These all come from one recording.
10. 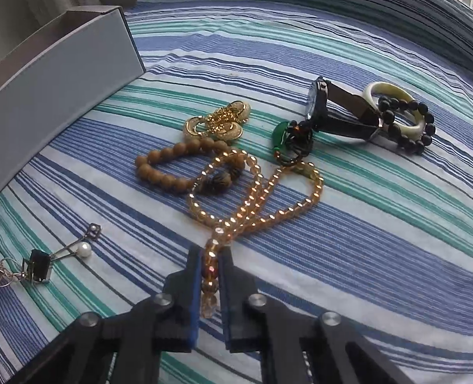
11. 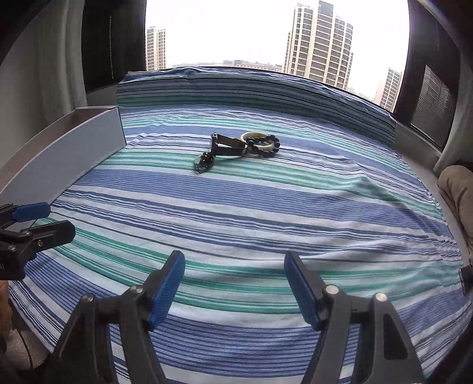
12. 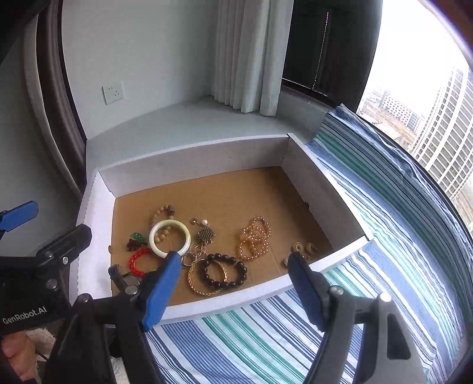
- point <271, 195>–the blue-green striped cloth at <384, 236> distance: 34 cm
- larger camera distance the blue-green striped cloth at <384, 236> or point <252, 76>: point <252, 76>
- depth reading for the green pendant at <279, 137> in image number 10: 19 cm
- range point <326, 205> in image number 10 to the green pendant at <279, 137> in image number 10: 7 cm
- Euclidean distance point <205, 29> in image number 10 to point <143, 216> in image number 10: 32 cm
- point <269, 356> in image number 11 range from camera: 12 cm
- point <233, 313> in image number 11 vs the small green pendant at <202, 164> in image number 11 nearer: point <233, 313> in image number 11
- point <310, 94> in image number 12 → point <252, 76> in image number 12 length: 27 cm
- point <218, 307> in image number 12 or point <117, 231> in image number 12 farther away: point <117, 231> in image number 12
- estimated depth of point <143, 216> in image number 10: 17 cm
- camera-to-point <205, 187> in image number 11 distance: 27 cm
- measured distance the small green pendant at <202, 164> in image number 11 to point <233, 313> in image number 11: 23 cm
